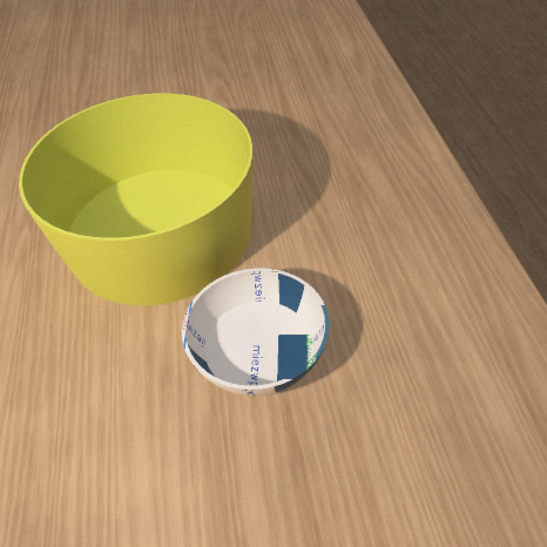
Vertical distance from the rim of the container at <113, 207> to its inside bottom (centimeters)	5.5
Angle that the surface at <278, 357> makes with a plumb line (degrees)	90
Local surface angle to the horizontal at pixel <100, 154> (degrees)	83
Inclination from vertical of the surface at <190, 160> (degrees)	7
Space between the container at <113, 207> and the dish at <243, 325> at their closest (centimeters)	1.4
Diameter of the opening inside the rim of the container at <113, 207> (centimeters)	12.4
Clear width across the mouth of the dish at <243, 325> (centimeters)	6.9
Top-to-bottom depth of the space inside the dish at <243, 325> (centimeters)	1.8
